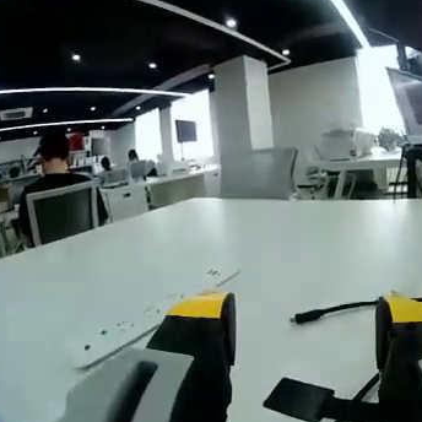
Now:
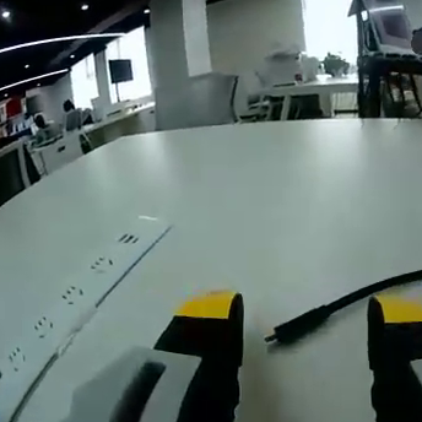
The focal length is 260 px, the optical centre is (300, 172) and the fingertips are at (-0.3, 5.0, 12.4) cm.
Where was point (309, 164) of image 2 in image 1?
[352, 237]
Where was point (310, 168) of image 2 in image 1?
[353, 240]
